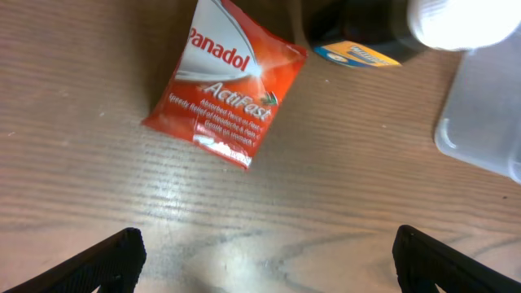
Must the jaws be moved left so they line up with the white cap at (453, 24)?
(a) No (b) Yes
a
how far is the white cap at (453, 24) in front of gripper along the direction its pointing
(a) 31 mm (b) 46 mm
a
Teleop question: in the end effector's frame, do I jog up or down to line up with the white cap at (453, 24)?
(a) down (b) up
b
